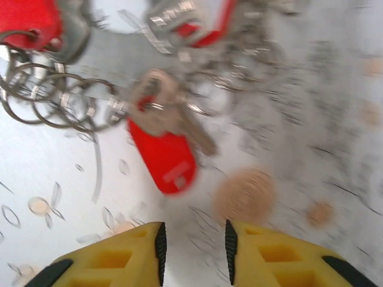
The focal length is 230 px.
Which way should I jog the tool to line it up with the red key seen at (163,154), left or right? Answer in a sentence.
Horizontally, the red key seen at (163,154) is offset from the gripper to the left.

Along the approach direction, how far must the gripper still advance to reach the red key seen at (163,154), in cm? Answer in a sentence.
In the pointing direction, the distance still to close between the jaws and the red key seen at (163,154) is 2.9 centimetres.

